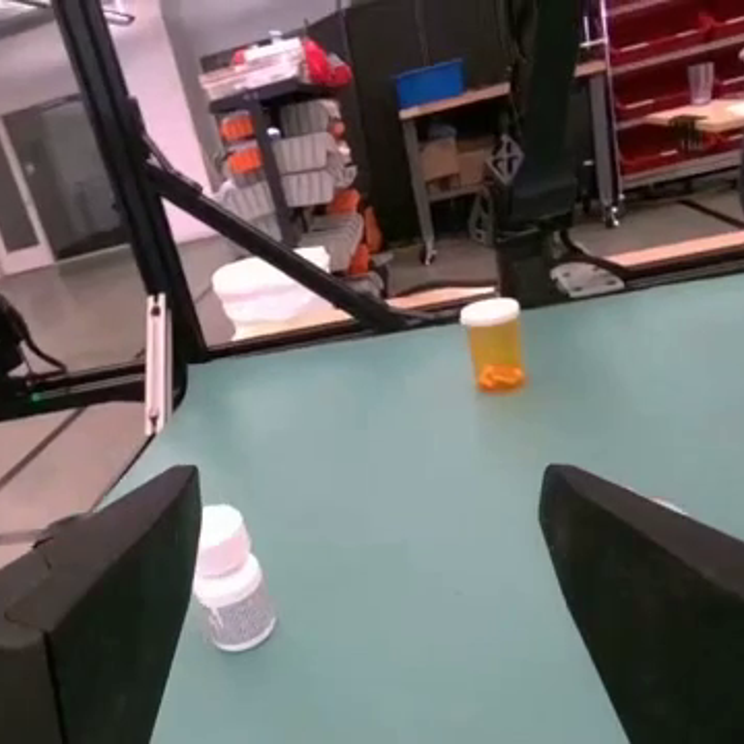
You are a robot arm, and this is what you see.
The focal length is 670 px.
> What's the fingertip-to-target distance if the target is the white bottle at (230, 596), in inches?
Distance is 9.3 in.
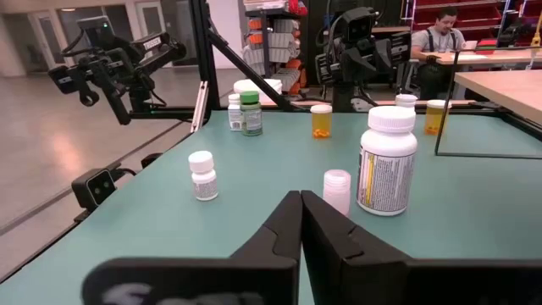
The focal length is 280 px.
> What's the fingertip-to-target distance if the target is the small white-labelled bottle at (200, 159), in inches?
Distance is 11.6 in.
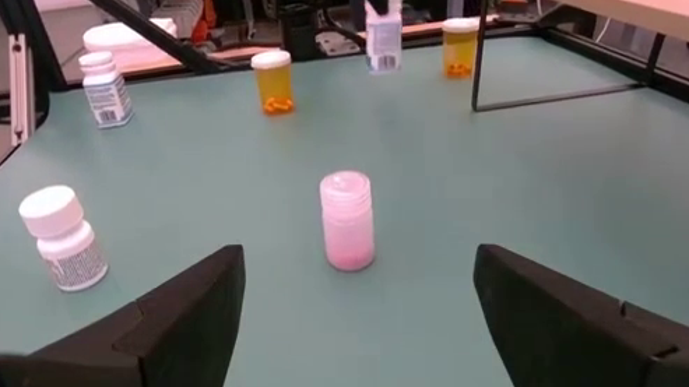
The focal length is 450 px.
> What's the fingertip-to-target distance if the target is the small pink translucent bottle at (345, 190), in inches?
Distance is 6.7 in.
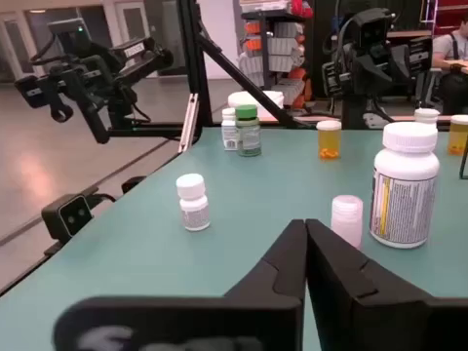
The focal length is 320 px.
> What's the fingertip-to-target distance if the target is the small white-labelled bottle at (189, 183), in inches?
Distance is 11.6 in.
